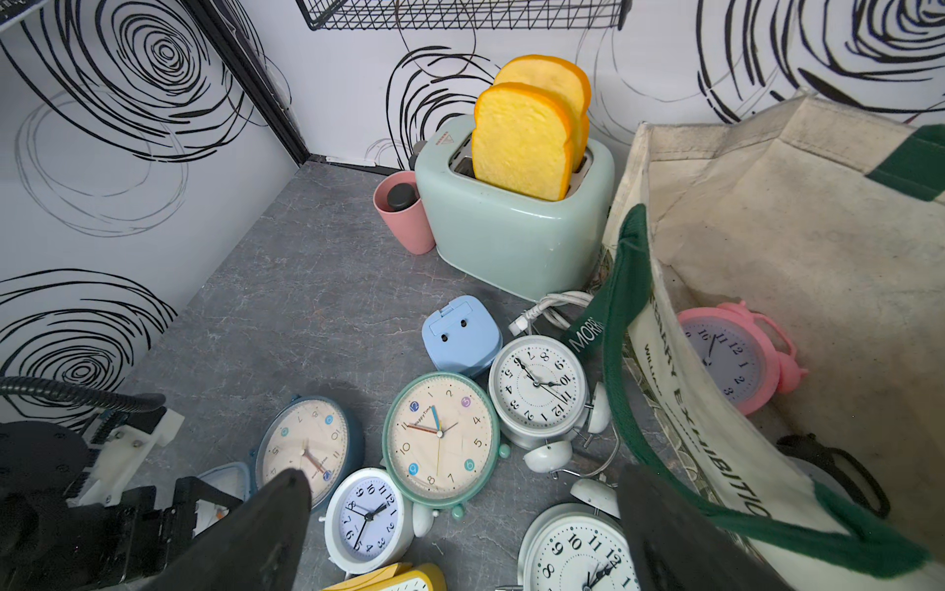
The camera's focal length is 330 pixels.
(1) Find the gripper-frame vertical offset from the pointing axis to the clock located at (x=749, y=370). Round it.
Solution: 12 centimetres down
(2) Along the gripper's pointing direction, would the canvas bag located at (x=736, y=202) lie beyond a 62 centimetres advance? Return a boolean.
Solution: false
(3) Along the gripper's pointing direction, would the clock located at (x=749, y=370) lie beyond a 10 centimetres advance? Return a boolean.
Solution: true
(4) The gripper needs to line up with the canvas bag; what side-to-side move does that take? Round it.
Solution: 26 centimetres to the right
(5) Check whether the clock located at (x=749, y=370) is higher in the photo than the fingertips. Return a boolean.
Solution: true
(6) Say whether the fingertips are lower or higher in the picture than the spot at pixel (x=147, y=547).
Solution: higher
